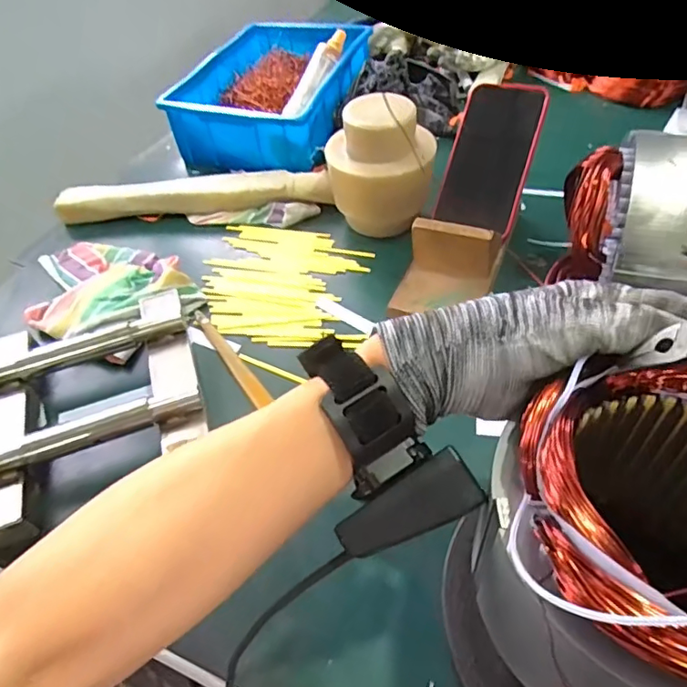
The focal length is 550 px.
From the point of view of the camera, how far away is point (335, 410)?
0.251 meters

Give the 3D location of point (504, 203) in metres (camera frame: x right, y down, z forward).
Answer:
(0.159, -0.138, 0.544)

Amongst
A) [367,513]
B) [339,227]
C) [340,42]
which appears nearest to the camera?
[367,513]

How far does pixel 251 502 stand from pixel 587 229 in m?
0.315

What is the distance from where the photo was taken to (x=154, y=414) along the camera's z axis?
42.3cm

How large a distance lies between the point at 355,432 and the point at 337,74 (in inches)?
24.23

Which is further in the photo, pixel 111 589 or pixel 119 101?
pixel 119 101

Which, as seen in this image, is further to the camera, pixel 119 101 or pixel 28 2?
pixel 119 101

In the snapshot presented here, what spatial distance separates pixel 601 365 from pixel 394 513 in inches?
4.61

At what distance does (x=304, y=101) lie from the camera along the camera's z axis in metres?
0.674

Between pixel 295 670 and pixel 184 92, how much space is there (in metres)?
0.685

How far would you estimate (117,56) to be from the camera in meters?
1.456

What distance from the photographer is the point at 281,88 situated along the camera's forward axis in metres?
0.744

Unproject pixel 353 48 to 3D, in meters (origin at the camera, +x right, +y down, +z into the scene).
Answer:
(0.015, -0.408, 0.762)

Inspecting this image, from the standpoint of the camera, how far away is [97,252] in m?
0.609

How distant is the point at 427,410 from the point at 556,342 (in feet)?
0.218

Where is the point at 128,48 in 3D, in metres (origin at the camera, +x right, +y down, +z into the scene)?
(-0.570, -0.783, 1.462)

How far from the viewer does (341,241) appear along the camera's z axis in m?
0.623

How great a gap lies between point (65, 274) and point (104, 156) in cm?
114.6

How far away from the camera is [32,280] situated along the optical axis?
613 millimetres

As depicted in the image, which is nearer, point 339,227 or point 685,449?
point 685,449

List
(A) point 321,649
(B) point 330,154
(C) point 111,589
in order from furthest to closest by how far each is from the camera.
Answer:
(B) point 330,154
(A) point 321,649
(C) point 111,589

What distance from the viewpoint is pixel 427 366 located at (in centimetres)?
26.0
